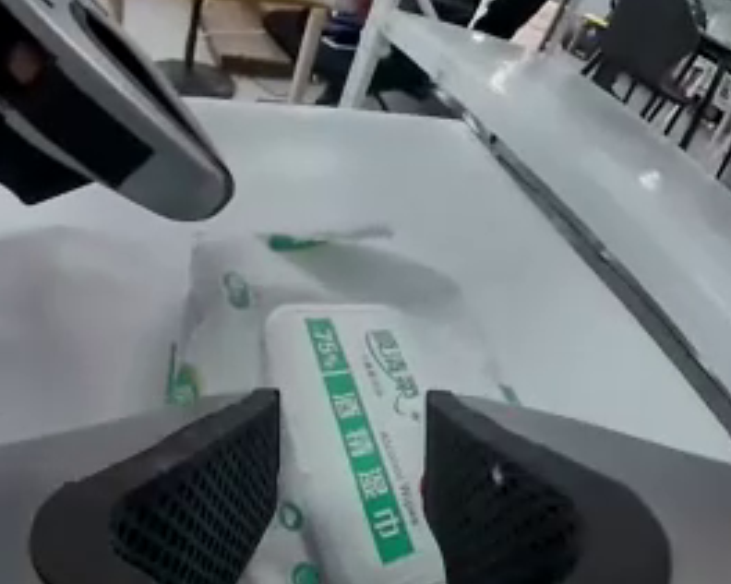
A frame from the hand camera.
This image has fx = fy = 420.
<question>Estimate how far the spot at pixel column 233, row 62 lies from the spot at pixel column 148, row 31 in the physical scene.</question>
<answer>Approximately 598 millimetres.</answer>
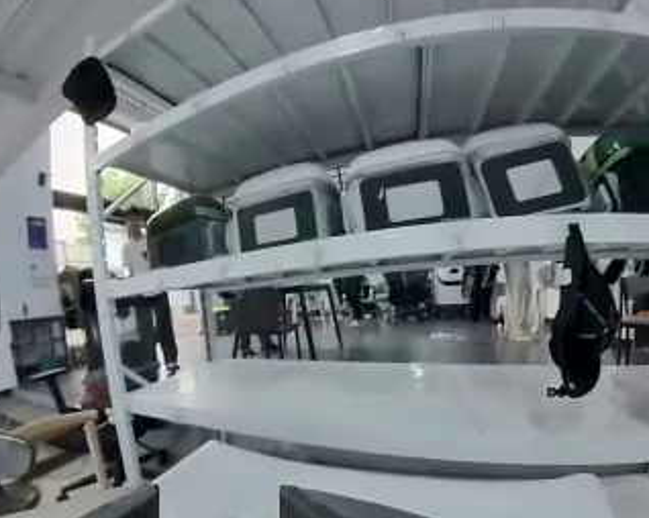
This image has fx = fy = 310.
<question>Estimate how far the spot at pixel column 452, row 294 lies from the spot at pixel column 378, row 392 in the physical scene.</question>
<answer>Approximately 4826 millimetres.</answer>
